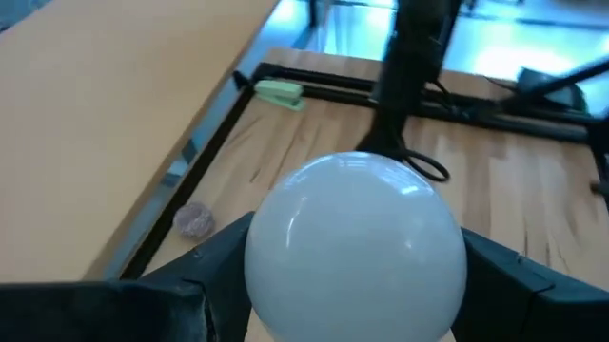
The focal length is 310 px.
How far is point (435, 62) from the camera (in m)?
0.293
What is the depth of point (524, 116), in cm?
54.7
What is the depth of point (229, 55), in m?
0.640
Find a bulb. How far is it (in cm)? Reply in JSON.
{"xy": [356, 266], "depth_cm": 7.2}
